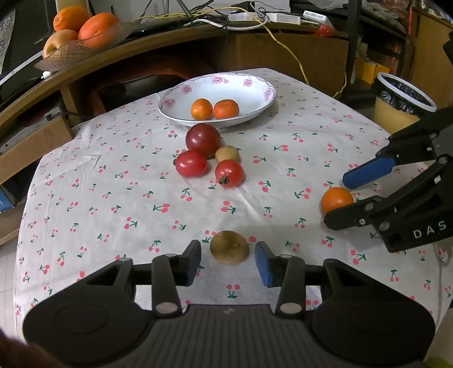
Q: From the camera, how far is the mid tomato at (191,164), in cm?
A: Somewhere near 21.8 centimetres.
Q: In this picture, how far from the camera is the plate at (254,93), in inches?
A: The depth is 13.0 inches.
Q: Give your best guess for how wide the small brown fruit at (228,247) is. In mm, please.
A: Looks like 29 millimetres.
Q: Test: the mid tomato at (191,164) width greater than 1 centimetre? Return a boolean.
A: true
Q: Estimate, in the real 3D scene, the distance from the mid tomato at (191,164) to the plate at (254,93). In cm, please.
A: I get 19.8 centimetres.
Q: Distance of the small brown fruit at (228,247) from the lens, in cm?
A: The small brown fruit at (228,247) sits about 14.6 centimetres away.
